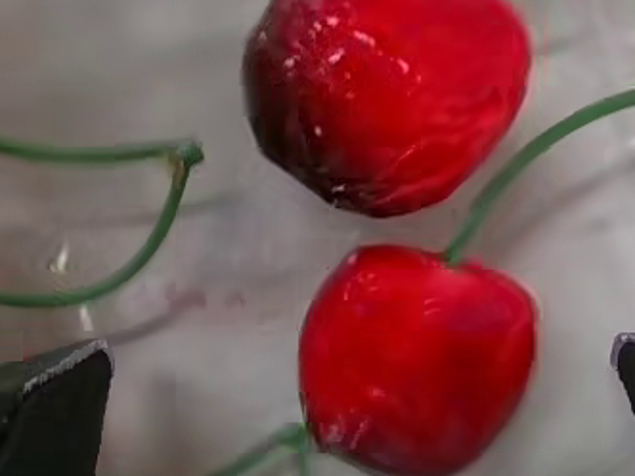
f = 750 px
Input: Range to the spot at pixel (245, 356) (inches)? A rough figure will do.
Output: 4in.
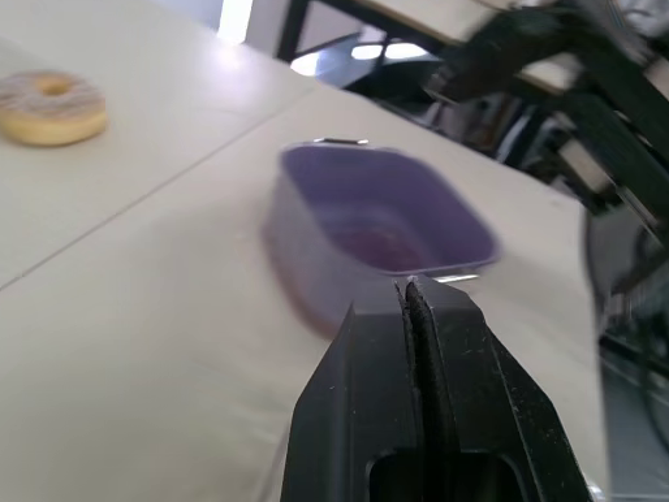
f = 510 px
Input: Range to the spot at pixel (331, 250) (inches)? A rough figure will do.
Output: 12in.
